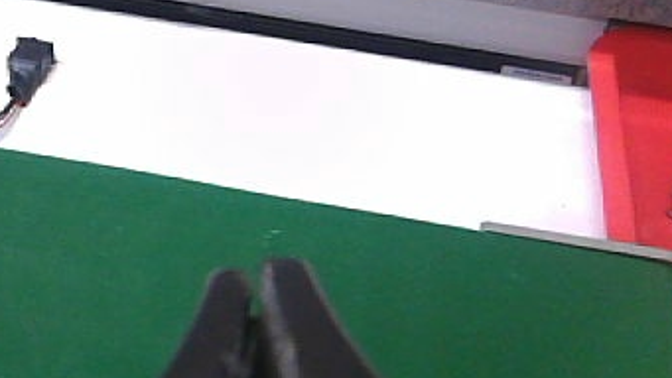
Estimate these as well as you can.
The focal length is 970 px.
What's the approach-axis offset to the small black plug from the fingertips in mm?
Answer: About 385 mm
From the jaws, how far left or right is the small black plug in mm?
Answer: Left by 122 mm
